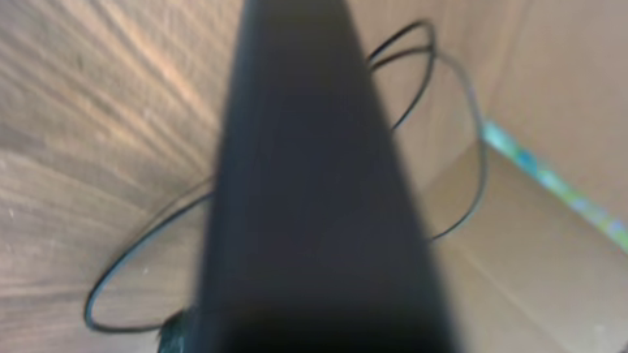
Prompt: Tell me the distance between the camera and the surface at (8, 106).
1. 17.3 centimeters
2. 9.4 centimeters
Response: 1

Prompt: Please report the distance between the lens and the surface at (61, 327).
1. 50.7 centimeters
2. 32.9 centimeters
3. 21.4 centimeters
4. 13.9 centimeters
Response: 2

Prompt: Where along the depth axis is the surface at (471, 331), counting from the camera?
1. 84.6 centimeters
2. 49.6 centimeters
Response: 1

Prompt: depth of the surface at (47, 179)
1. 15.1 centimeters
2. 10.6 centimeters
3. 7.5 centimeters
4. 21.6 centimeters
Response: 4

Prompt: Give me the depth of the surface at (232, 4).
1. 13.8 centimeters
2. 21.8 centimeters
Response: 2

